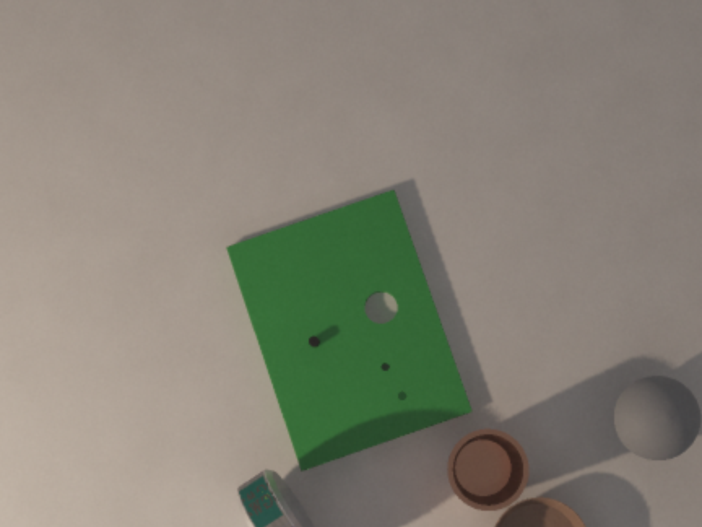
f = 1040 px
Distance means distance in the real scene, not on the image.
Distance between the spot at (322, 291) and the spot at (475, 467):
20.3 cm
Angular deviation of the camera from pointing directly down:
10 degrees
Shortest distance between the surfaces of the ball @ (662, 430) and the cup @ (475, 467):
8.2 cm
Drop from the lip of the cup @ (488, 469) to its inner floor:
5.9 cm
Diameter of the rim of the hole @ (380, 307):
2.9 cm
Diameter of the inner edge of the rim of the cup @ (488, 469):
5.7 cm
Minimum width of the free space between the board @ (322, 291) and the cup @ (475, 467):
1.9 cm
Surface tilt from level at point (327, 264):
0 degrees
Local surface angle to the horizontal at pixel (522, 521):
0 degrees
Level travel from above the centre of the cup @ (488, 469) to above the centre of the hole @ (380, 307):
16.5 cm
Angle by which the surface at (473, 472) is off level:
0 degrees
